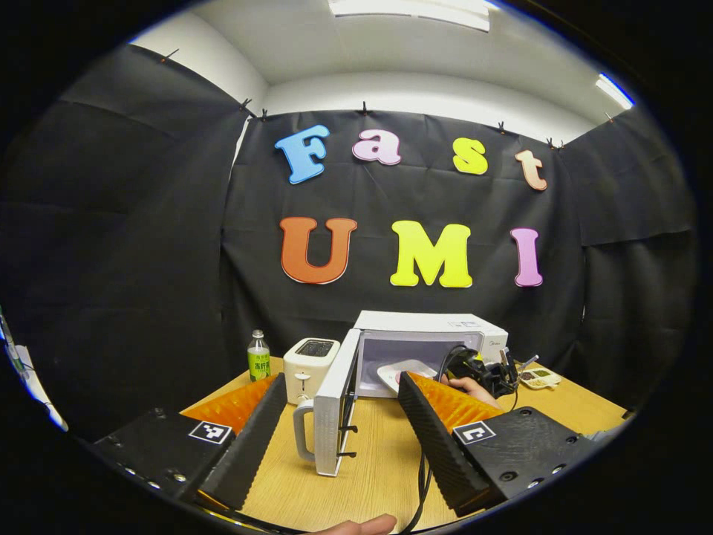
Input: What is the true 3D distance from the spot at (414, 278) to the small green-labelled plastic bottle @ (258, 357) (centimeters)?
Output: 64.5 cm
Input: Who's farther from the camera here, the small green-labelled plastic bottle @ (258, 357) or the spot at (191, 203)?
Output: the spot at (191, 203)
Input: For this image, is the white two-slot toaster @ (312, 360) less than 30 cm away from the camera?
Output: no
Input: How far away from the viewer does the spot at (458, 198) sit (centimeters)?
Output: 93.4 cm
